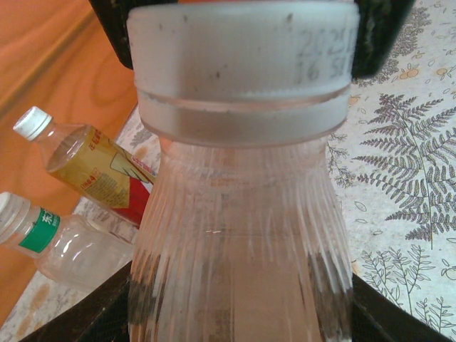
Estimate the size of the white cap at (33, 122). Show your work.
True span ~ 2.9 cm
Endpoints: (21, 135), (44, 112)
Span in the image = sqrt((44 - 21)**2 + (135 - 112)**2) = 33 px
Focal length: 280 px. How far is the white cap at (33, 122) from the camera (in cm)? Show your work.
Depth = focal length * true span / span in the image = 280 * 2.9 / 33 = 24.6 cm
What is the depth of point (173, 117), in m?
0.057
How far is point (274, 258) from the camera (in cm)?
6.0
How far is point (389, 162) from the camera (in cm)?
23.5
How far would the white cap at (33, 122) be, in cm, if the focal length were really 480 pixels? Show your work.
Depth = focal length * true span / span in the image = 480 * 2.9 / 33 = 42.2 cm
